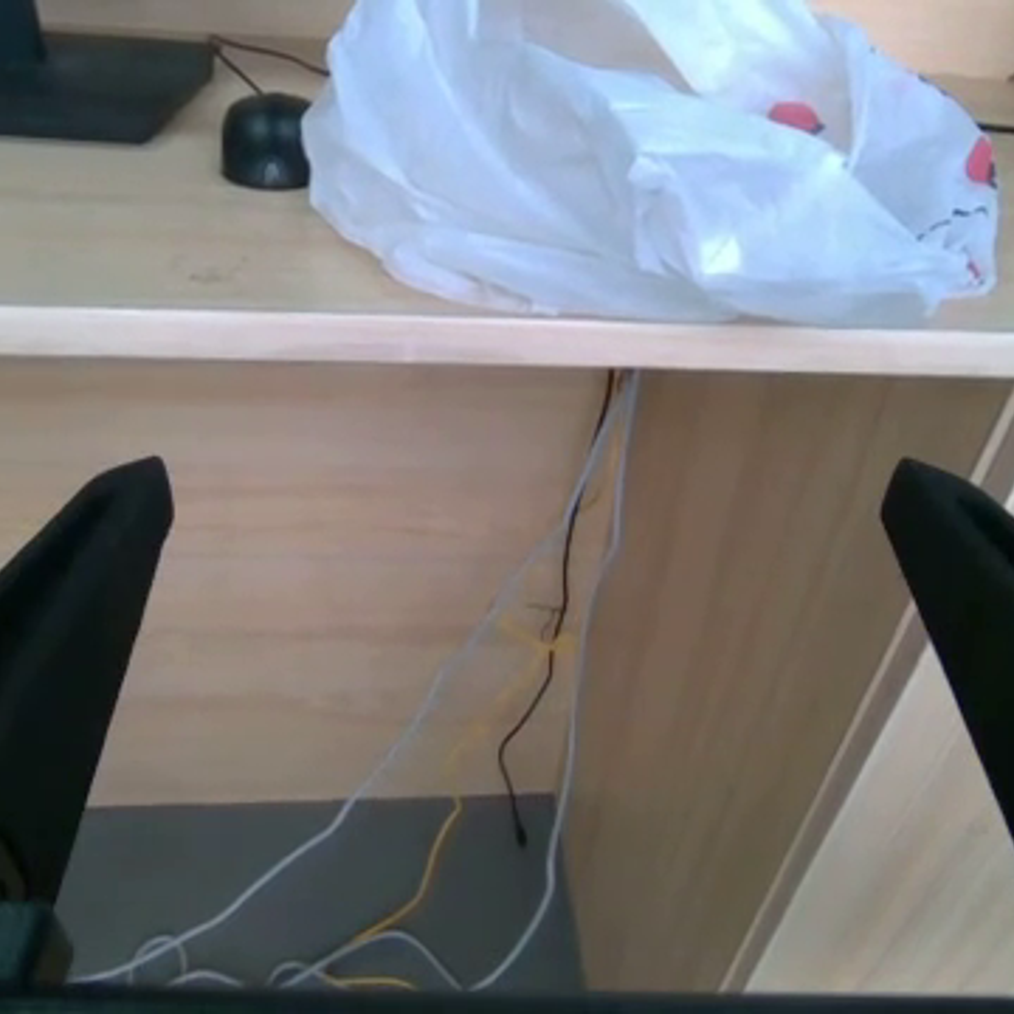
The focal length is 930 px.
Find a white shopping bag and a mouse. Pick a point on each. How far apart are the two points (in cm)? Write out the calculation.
White shopping bag: at (666, 159), depth ≈ 29.4 cm
Mouse: at (263, 139), depth ≈ 42.3 cm
Gap in the image plane ≈ 16.7 cm
Depth gap = 42.3 - 29.4 = 12.9 cm
Straight-line distance = √(gap in the image plane² + depth gap²) = √(16.7² + 12.9²) = 21.1 cm
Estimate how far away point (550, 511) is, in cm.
90.1
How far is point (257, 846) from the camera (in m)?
1.099
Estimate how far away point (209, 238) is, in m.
0.376
